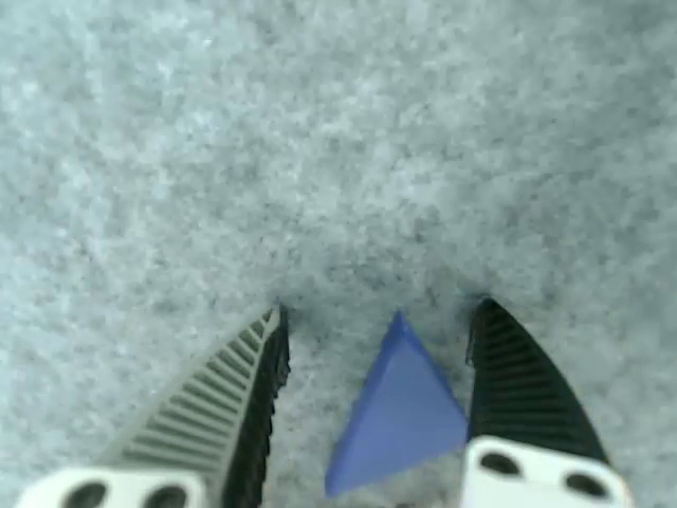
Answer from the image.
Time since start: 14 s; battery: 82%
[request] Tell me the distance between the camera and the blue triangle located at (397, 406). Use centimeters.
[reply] 12.1
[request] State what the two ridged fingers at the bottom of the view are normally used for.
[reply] Gripping and picking up objects
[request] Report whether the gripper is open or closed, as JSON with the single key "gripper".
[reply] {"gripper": "open"}
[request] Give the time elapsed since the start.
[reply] 14 s
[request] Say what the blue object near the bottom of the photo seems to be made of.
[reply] Probably plastic or painted wood
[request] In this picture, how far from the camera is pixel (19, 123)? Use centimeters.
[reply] 9.1
